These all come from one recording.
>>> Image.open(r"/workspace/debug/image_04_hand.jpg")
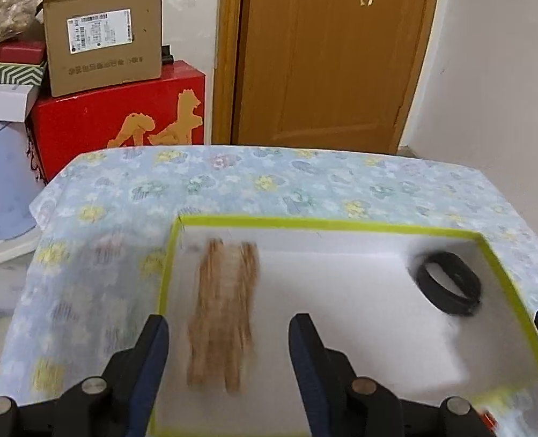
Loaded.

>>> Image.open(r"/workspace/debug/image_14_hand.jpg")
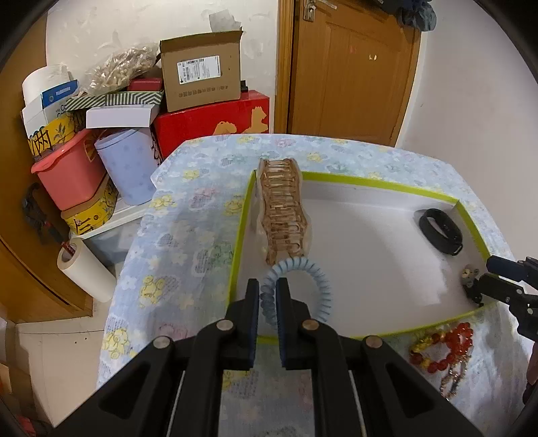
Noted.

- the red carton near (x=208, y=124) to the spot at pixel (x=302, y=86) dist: 45.1 centimetres.
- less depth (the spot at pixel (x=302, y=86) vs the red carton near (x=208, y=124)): The red carton near (x=208, y=124).
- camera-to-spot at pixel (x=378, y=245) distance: 17.8 centimetres.
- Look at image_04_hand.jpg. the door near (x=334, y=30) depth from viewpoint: 92.2 centimetres.
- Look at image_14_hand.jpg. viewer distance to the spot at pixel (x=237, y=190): 22.9 centimetres.
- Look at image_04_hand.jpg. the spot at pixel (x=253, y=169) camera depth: 35.6 centimetres.
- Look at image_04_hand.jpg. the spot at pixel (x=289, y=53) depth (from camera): 90.3 centimetres.
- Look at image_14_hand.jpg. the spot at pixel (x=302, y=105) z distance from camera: 79.1 centimetres.
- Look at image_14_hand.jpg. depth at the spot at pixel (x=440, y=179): 28.0 centimetres.
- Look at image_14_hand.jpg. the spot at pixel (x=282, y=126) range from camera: 86.7 centimetres.
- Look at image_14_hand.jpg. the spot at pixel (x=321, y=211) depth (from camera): 20.6 centimetres.
